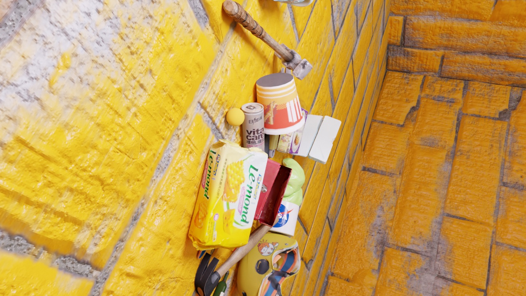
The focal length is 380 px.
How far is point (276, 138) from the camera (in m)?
1.097
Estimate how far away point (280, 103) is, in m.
0.898
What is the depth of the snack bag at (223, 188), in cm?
82.5
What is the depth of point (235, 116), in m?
0.813
